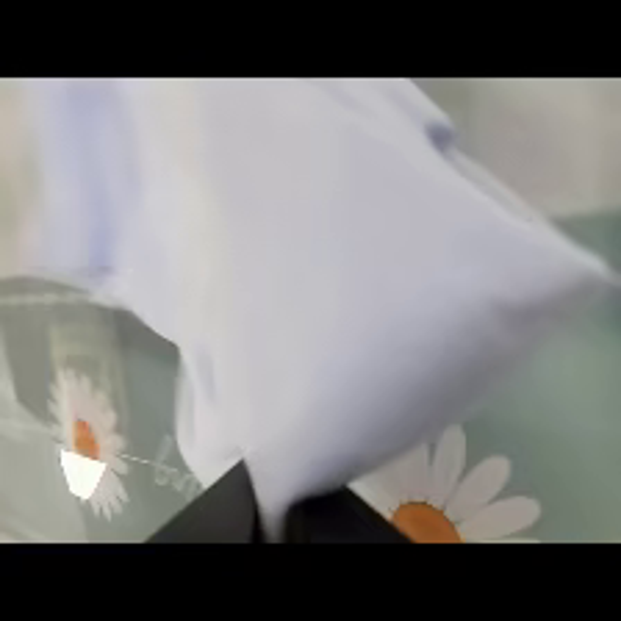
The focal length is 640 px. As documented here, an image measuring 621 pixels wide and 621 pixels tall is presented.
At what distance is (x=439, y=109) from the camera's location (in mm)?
224

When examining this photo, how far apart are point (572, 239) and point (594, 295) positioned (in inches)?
0.75

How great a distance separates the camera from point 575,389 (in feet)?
0.704

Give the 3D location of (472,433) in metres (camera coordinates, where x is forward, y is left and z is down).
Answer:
(0.243, -0.077, 0.033)

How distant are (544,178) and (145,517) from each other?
1.149ft

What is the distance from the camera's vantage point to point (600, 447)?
215 millimetres

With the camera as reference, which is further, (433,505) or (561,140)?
(433,505)

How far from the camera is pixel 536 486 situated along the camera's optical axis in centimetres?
23.4

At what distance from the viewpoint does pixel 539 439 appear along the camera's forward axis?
227mm

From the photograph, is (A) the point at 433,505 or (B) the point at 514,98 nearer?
(B) the point at 514,98

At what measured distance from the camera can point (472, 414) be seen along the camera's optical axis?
24.1 cm

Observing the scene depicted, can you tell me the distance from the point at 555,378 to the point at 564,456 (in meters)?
0.029

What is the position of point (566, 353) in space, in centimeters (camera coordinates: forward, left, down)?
(21.4, -10.0, 0.2)

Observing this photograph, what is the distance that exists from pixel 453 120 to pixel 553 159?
0.127 feet

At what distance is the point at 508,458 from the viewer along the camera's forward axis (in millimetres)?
237

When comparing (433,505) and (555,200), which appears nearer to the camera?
(555,200)

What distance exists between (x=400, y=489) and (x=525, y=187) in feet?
0.443

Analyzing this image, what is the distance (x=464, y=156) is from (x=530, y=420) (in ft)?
0.315

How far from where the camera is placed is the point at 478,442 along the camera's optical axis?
0.243m

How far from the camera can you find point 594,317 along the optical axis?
20.5 centimetres

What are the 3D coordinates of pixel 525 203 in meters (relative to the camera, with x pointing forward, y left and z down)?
(0.210, -0.084, -0.047)
